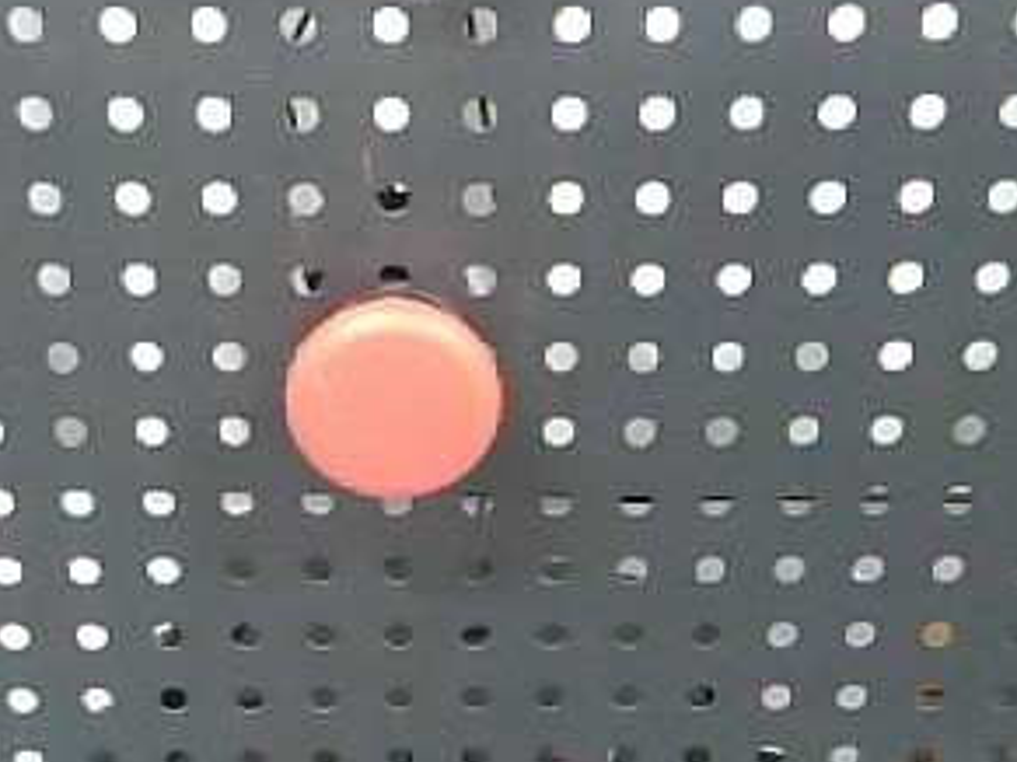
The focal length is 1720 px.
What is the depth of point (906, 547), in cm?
34.4
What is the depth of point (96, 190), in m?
0.31
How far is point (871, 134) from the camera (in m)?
0.31
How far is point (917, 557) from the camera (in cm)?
34.5
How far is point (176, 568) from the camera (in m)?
0.35
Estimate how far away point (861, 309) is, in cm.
32.0
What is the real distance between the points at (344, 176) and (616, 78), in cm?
5.2
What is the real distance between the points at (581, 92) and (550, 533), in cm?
8.9
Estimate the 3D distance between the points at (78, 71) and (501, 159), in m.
0.08
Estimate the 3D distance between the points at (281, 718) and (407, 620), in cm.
3.6
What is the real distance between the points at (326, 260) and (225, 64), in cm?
4.0
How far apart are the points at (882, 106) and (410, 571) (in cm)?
12.8
